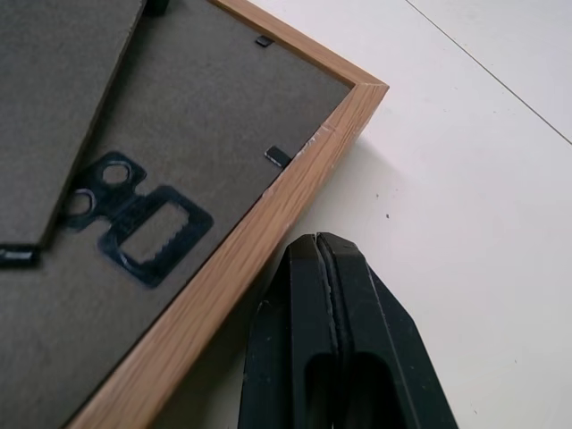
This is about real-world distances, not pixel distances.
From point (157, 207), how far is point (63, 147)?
2.3cm

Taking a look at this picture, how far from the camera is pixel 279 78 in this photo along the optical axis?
109mm

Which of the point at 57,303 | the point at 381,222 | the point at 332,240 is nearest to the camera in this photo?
the point at 57,303

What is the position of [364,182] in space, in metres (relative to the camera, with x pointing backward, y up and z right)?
(-0.125, 0.011, 0.029)

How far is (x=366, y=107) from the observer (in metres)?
0.11

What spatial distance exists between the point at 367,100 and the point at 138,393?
9.9cm

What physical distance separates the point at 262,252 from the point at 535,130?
0.16 m

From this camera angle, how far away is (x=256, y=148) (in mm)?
91

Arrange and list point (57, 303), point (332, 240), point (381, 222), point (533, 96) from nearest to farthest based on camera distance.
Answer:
point (57, 303) < point (332, 240) < point (381, 222) < point (533, 96)

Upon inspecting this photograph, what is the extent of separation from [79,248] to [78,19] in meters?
0.06

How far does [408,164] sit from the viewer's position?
5.30 inches

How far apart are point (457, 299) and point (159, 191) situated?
93 mm

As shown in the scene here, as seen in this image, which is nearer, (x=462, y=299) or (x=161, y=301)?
(x=161, y=301)

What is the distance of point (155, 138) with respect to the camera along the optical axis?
8.5cm

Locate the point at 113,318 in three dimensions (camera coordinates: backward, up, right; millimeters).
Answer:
(-62, -19, -30)

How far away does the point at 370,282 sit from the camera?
7.0cm

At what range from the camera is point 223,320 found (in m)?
0.07

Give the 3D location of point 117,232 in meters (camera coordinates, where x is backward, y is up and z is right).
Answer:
(-0.071, -0.004, -0.033)

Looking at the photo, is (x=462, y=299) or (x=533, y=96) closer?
(x=462, y=299)

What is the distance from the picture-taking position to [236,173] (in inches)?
3.38

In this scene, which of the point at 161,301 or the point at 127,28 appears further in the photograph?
the point at 127,28

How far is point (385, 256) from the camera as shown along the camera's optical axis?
0.364 ft

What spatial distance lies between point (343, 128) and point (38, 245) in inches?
3.14
